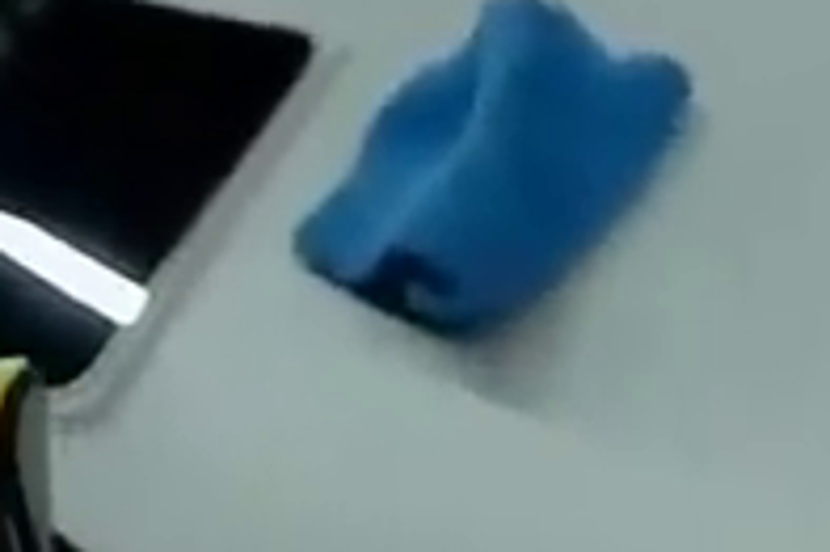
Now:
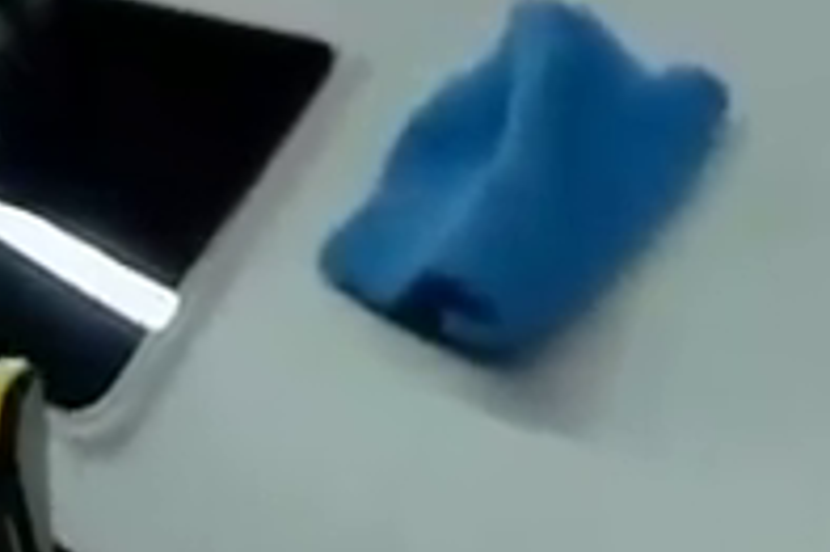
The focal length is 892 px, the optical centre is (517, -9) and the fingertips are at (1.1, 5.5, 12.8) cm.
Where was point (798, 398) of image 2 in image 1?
[764, 382]
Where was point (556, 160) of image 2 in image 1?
[520, 145]
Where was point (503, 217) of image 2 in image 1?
[468, 198]
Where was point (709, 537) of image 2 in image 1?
[677, 518]
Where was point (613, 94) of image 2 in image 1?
[578, 81]
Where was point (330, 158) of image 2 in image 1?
[306, 145]
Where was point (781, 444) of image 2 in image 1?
[747, 427]
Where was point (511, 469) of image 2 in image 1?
[484, 452]
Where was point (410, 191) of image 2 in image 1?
[381, 175]
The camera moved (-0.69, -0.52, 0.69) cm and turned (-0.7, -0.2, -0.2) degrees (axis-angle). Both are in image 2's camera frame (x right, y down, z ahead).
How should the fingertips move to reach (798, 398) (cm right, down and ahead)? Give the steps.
Match in image 1: (764, 382)
Lens distortion: too large to triangulate
Depth: about 19.0 cm
Right of the camera: about 6.7 cm
Down from the camera: about 9.7 cm
From the fingertips = (right, down, depth) - fingertips = (6.7, 9.7, 19.0) - (1.1, 5.5, 12.8) = (5.6, 4.2, 6.2) cm
Would closing now pinch that exact spot? no
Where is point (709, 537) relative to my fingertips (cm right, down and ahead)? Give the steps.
Match in image 1: (677, 518)
Lens distortion: too large to triangulate
Depth: about 16.8 cm
Right of the camera: about 4.3 cm
Down from the camera: about 12.1 cm
From the fingertips = (right, down, depth) - fingertips = (4.3, 12.1, 16.8) - (1.1, 5.5, 12.8) = (3.2, 6.6, 4.0) cm
Would closing now pinch that exact spot? no
